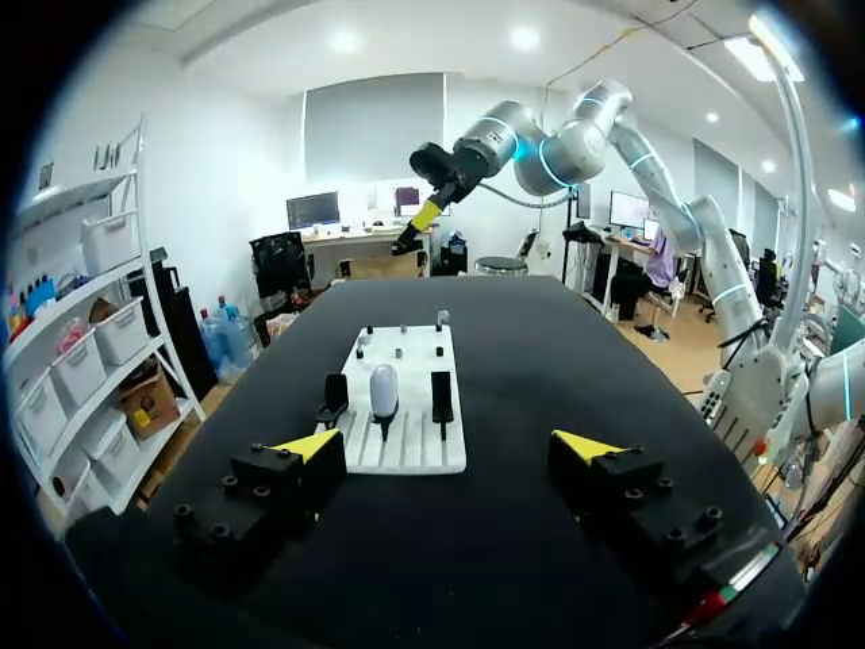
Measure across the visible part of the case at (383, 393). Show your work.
Physical span ≈ 5.8 cm
Endpoints: (383, 364), (383, 422)
Span in the image = 422 - 364 = 58 px
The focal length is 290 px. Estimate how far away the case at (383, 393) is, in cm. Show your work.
Distance from the camera = focal length × physical span / span in the image = 290 × 5.8 / 58 = 29.0 cm
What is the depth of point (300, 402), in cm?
32.7
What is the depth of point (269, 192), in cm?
234.4
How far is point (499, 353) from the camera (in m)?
0.431
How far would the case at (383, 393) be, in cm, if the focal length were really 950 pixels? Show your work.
Distance from the camera = focal length × physical span / span in the image = 950 × 5.8 / 58 = 95.0 cm
